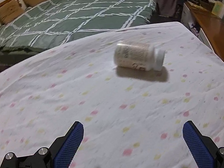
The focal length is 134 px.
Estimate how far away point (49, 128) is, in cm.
15.8
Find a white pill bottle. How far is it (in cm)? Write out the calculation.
Pixel: (137, 58)
Opposite edges: (114, 53), (164, 59)
Span in pixels = sqrt((164 - 114)**2 + (59 - 53)**2) = 50 px
Real span ~ 8.2 cm
Depth = focal length * real span / span in pixels = 134 * 8.2 / 50 = 22.0 cm
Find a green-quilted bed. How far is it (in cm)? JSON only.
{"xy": [72, 16], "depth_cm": 99.5}
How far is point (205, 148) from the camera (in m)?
0.071
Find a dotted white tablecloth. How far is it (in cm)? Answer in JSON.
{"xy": [89, 110], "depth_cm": 18.2}
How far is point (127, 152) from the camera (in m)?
0.145
